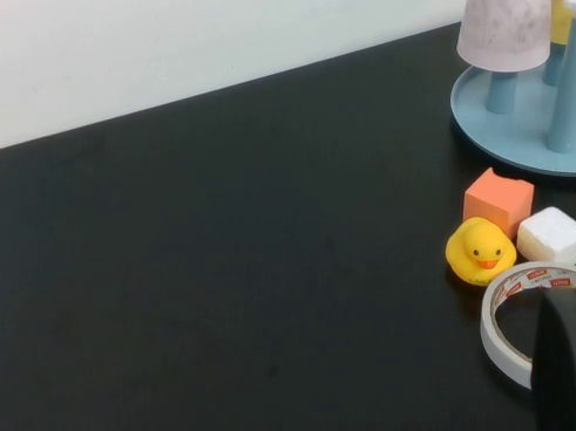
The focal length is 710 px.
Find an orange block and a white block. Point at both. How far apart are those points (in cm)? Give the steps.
Orange block: pixel (497, 199), depth ≈ 52.0 cm
White block: pixel (549, 237), depth ≈ 49.9 cm
Gap in the image plane ≈ 3.9 cm
Depth gap = 52.0 - 49.9 = 2.1 cm
Straight-line distance = √(gap in the image plane² + depth gap²) = √(3.9² + 2.1²) = 4.4 cm
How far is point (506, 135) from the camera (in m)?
0.636
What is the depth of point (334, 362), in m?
0.449
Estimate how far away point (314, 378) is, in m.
0.440
